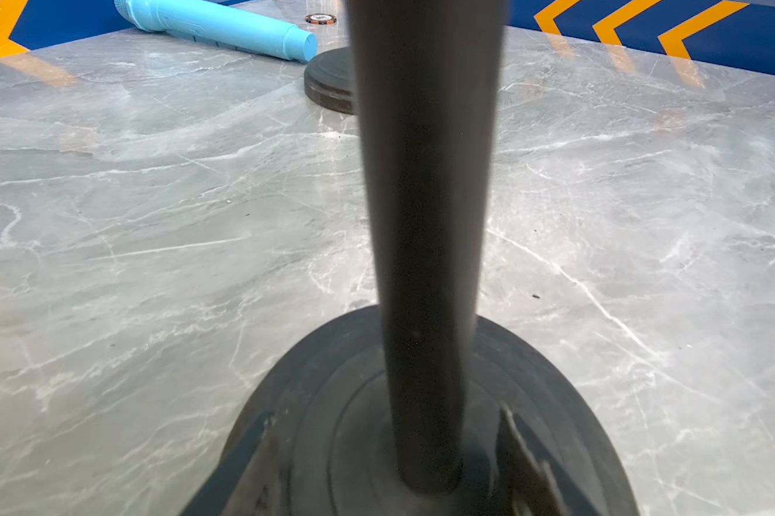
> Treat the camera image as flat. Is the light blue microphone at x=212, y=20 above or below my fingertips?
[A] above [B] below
[A] above
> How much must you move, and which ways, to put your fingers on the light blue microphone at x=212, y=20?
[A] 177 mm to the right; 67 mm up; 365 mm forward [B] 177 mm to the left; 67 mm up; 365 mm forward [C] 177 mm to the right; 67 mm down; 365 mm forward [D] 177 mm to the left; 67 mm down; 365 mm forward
[B] 177 mm to the left; 67 mm up; 365 mm forward
